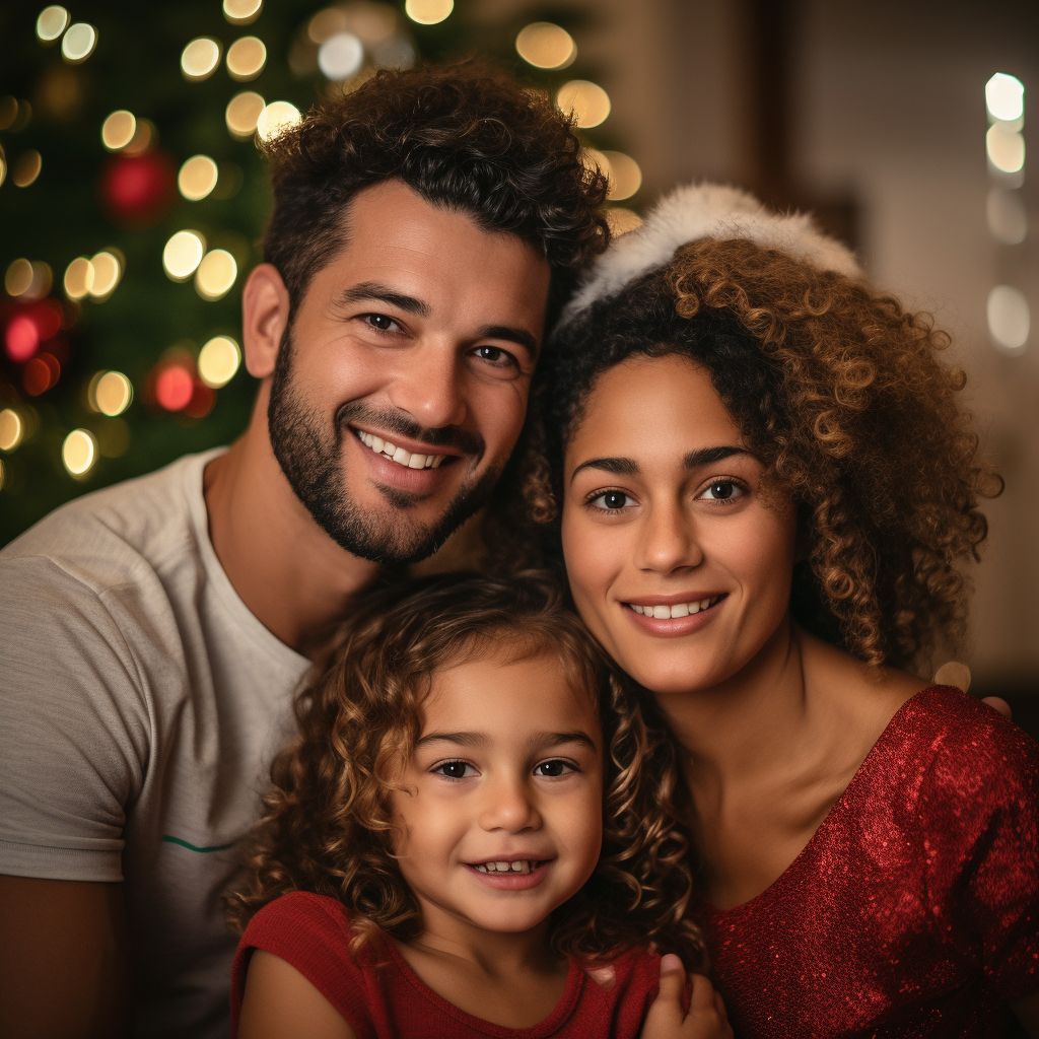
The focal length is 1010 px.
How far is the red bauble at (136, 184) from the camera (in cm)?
267.6
